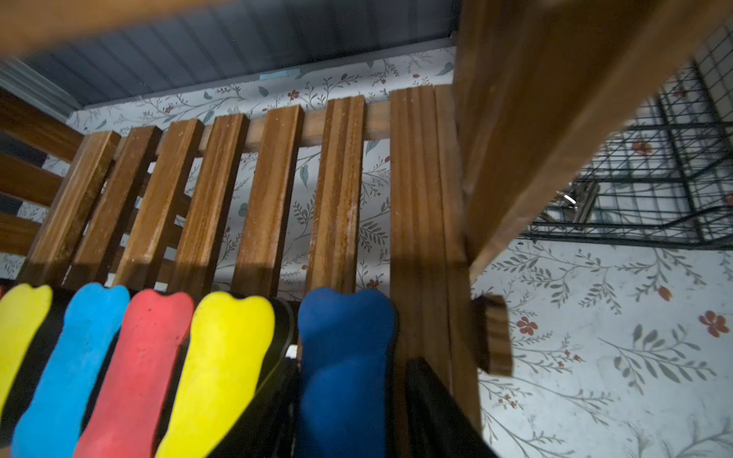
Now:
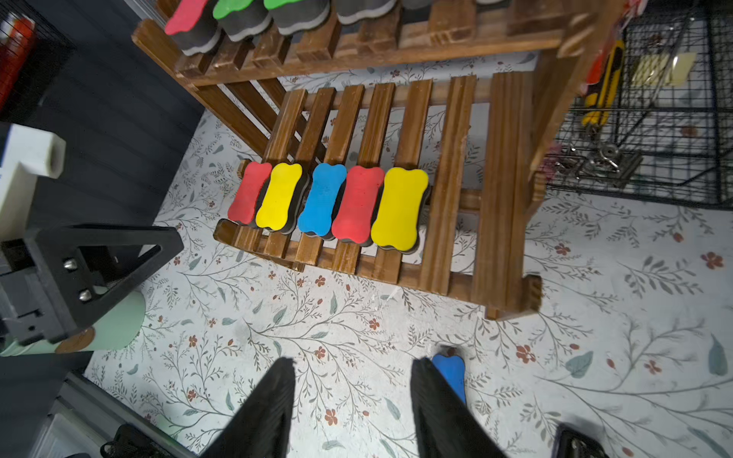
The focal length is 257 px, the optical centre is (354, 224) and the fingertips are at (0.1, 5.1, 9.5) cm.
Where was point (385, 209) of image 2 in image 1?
[186, 405]
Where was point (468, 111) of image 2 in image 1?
[357, 158]
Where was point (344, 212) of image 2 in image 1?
[105, 413]
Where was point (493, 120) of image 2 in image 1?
[397, 170]
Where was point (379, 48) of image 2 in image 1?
out of view
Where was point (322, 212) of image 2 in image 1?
[65, 412]
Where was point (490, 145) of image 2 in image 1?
[397, 221]
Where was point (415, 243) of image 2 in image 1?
out of view
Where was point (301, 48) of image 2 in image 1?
out of view
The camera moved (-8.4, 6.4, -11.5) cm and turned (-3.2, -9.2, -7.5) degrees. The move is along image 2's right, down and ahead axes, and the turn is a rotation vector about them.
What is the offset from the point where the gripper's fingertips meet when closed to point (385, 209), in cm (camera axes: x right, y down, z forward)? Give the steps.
Same point in image 1: (186, 405)
Lens distortion: small
With the camera's turn undone = (186, 405) rotated by (3.2, 9.2, 7.5) degrees = (226, 352)
Parallax in x = 226 - 385 = -159 px
Pixels from centre = 226 - 354 = -128 px
Depth = (focal length * move right - pixels from centre * move ahead) / parallax = (257 * (-8.4) - (-128) * (-11.5)) / (-159) = (-2158.8 - 1472) / (-159) = -3630.8 / (-159) = 22.8 cm
Right of the camera = (x - centre x) * depth / focal length = (385 - 354) * 22.8 / 257 = 2.8 cm
Down from the camera = (y - centre y) * depth / focal length = (209 - 224) * 22.8 / 257 = -1.3 cm
Offset = (right, down, depth) - fingertips = (2.8, -1.3, 22.8) - (0.1, 5.1, 9.5) = (2.7, -6.4, 13.3) cm
Between the fingers? no
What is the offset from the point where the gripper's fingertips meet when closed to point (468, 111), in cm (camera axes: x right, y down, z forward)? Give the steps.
Same point in image 1: (357, 158)
Lens distortion: small
With the camera's turn undone = (357, 158) rotated by (3.2, 9.2, 7.5) degrees = (409, 145)
Parallax in x = 409 - 468 = -59 px
Pixels from centre = 409 - 354 = 55 px
Depth = (focal length * move right - pixels from centre * move ahead) / parallax = (257 * (-8.4) - 55 * (-11.5)) / (-59) = (-2158.8 - (-632.5)) / (-59) = -1526.3 / (-59) = 25.9 cm
Right of the camera ~ 11.5 cm
Down from the camera ~ -10.6 cm
Offset = (right, down, depth) - fingertips = (11.5, -10.6, 25.9) - (0.1, 5.1, 9.5) = (11.4, -15.7, 16.4) cm
Between the fingers? no
